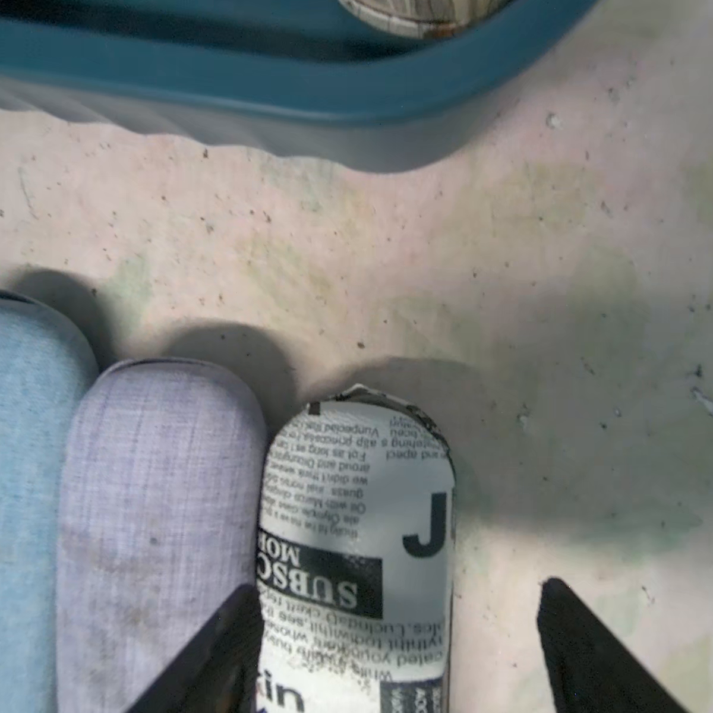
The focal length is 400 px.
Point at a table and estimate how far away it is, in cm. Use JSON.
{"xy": [617, 246], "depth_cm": 13.0}
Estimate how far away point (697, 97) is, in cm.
12.5
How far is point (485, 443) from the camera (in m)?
0.139
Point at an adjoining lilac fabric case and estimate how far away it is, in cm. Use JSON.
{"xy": [160, 495], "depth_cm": 11.6}
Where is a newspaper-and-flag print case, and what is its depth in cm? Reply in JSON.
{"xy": [357, 524], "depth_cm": 10.5}
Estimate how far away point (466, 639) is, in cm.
14.5
